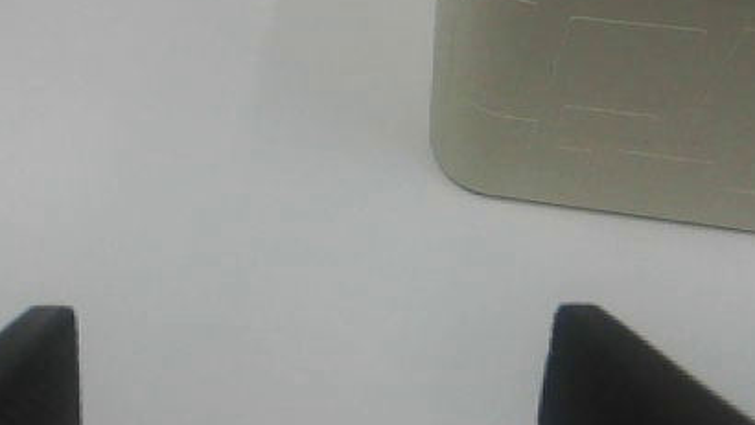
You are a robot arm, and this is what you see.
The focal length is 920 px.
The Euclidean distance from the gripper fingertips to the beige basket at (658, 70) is 26.1 centimetres.
